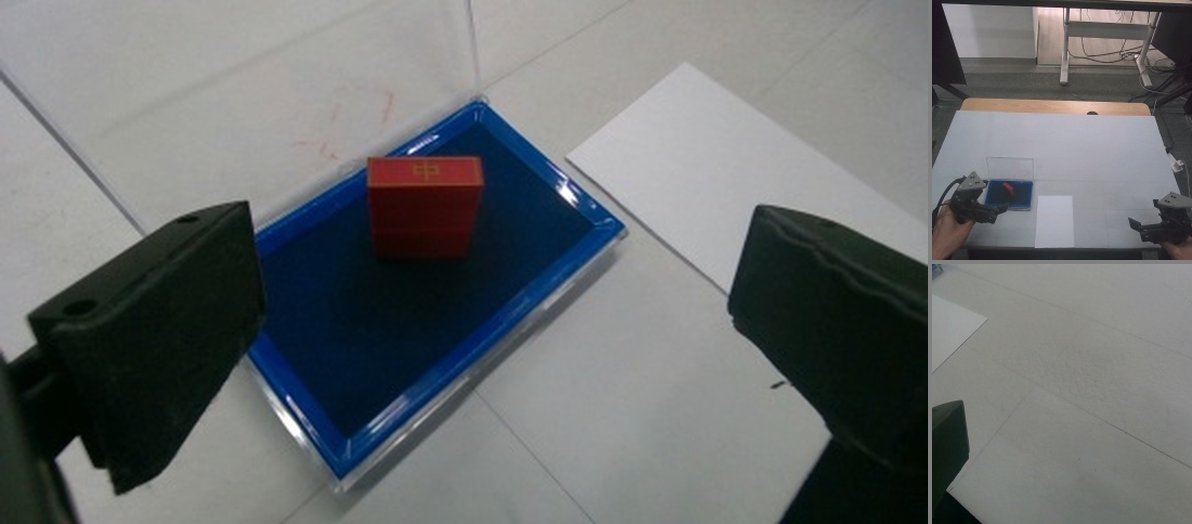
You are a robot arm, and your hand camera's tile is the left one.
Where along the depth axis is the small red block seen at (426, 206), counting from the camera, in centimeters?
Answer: Approximately 14.0 cm.
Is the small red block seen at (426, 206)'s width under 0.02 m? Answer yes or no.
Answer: no
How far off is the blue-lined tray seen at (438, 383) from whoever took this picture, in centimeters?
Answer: Around 14.8 cm.
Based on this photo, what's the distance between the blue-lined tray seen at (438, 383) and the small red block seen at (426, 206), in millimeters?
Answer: About 55 mm apart.
